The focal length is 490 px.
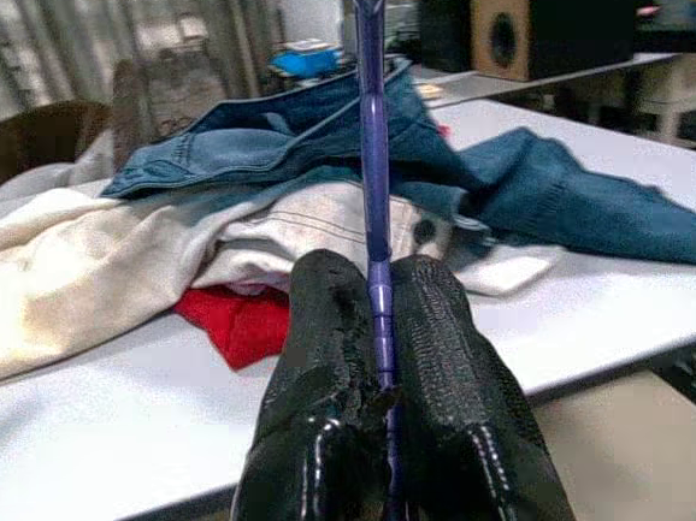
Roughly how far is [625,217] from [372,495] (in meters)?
0.342

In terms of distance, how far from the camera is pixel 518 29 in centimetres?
95.3

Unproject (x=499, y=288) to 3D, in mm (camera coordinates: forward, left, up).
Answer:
(329, -100, -19)

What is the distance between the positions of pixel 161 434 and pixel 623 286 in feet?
0.982

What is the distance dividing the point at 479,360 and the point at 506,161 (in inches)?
11.85

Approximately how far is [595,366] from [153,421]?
0.248 meters

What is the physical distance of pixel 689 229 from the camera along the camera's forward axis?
1.081ft

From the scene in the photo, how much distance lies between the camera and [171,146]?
39.5 centimetres

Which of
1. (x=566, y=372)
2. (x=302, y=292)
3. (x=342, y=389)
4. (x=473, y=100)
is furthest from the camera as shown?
(x=473, y=100)

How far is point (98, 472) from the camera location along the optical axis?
0.842ft

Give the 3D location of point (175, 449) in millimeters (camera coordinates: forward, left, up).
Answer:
(263, 92, -100)

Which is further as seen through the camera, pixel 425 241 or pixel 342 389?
pixel 425 241

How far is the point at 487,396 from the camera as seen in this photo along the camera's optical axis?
62 mm

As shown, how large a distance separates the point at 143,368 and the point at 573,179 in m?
0.324

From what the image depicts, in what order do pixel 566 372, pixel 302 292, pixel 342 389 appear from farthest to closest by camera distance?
1. pixel 566 372
2. pixel 302 292
3. pixel 342 389

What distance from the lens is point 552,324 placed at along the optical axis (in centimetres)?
30.3

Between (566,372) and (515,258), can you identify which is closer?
(566,372)

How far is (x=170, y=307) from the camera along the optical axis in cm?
38.2

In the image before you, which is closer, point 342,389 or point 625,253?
point 342,389

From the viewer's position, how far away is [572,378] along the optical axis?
0.861 ft

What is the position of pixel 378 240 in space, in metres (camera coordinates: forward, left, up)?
(0.099, -0.006, 0.004)

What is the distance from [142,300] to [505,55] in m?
0.949

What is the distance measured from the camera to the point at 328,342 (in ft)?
0.227
